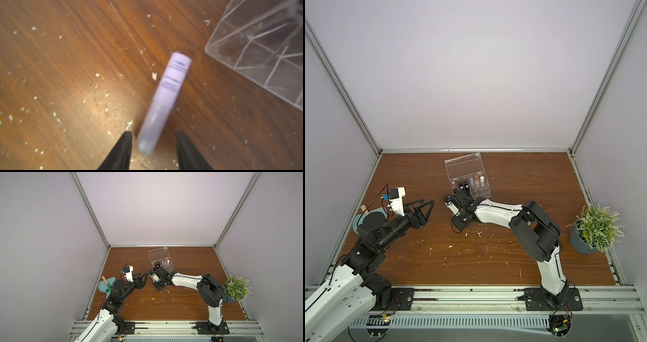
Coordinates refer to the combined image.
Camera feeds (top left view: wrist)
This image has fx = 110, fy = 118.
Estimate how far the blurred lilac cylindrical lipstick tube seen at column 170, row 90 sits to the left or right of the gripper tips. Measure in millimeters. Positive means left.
-20
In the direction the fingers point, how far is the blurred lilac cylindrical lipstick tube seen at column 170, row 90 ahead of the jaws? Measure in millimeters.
23
